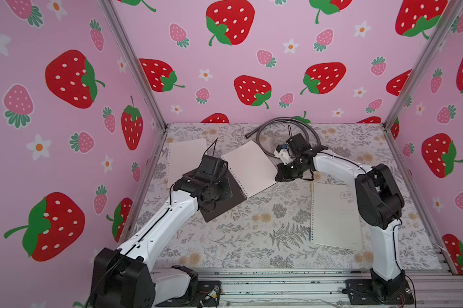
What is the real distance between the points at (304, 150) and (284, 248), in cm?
36.1
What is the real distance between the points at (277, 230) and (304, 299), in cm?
23.5
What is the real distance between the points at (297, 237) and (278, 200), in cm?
16.4
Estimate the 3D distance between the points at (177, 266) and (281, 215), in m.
0.411
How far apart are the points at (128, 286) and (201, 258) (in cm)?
46.1
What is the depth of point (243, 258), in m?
0.827
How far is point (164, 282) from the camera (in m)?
0.533
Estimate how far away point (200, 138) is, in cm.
118.5
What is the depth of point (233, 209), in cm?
94.3
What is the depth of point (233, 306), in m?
0.735
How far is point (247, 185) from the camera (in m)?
0.998
